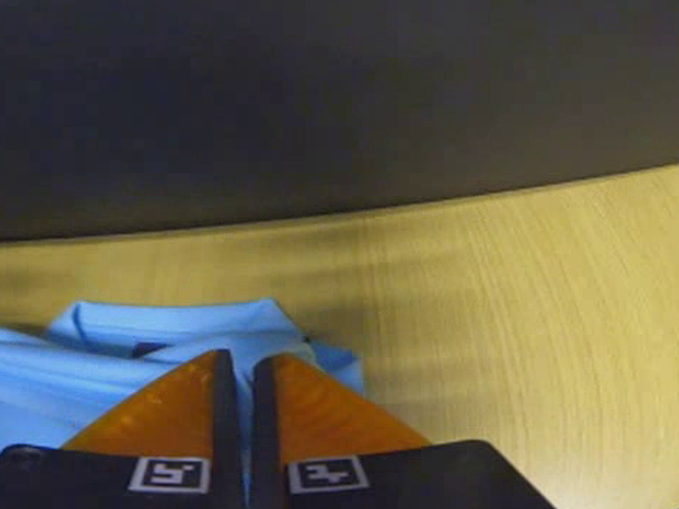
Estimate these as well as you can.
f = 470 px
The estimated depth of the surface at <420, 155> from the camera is 0.244 m.
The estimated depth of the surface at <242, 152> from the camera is 0.218 m.
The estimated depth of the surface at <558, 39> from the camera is 0.172 m.
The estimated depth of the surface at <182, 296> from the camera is 0.294 m.
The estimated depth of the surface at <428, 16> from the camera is 0.154 m.
